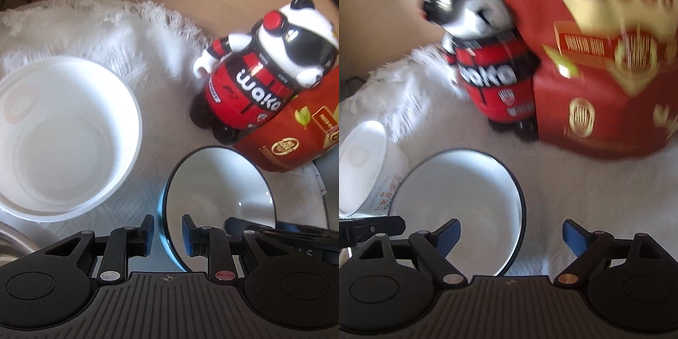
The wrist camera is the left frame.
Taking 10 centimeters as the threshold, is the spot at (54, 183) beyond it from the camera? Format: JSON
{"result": true}
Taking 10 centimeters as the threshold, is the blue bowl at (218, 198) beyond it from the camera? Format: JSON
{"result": true}
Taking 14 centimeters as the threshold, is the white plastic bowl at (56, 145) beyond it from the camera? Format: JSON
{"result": true}
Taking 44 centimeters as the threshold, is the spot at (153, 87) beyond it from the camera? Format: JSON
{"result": false}
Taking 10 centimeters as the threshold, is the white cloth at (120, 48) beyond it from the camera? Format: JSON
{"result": true}
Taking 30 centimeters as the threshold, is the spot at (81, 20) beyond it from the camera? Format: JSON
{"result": false}
